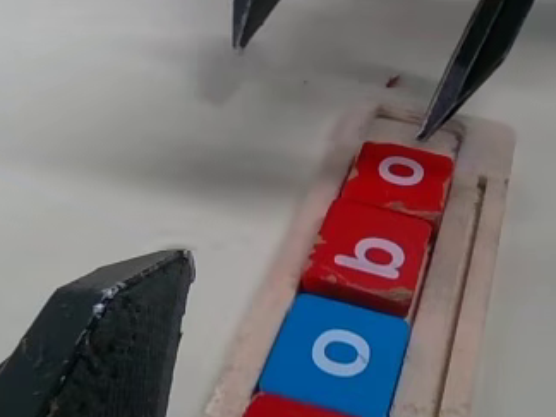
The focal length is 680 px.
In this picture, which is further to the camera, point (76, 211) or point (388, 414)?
point (76, 211)

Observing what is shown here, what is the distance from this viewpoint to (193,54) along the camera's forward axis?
25.7 centimetres

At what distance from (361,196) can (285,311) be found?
0.145 ft

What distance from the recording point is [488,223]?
19.1cm

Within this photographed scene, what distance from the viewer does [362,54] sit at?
0.846ft

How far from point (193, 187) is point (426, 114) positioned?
0.264 ft

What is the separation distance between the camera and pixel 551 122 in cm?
23.0

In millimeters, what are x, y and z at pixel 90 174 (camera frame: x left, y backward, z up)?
(55, -210, 10)

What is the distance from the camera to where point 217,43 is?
262 mm

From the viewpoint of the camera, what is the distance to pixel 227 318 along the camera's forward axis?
0.565ft

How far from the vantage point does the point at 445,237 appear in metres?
0.185

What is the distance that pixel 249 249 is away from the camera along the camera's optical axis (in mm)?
189

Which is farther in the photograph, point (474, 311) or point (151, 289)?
point (474, 311)

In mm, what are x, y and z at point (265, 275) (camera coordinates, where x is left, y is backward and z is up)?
(3, -182, -18)

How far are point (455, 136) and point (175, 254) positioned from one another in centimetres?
14.2

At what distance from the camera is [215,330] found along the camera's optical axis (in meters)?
0.170

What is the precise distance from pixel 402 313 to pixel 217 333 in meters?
0.046

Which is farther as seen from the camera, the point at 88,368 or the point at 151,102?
the point at 151,102

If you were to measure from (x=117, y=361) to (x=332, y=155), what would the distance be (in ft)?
0.481

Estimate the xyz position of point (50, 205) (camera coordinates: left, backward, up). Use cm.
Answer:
(6.4, -20.1, 0.1)

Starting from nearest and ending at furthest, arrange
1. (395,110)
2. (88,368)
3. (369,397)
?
(88,368), (369,397), (395,110)

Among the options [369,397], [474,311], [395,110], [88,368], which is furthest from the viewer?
[395,110]
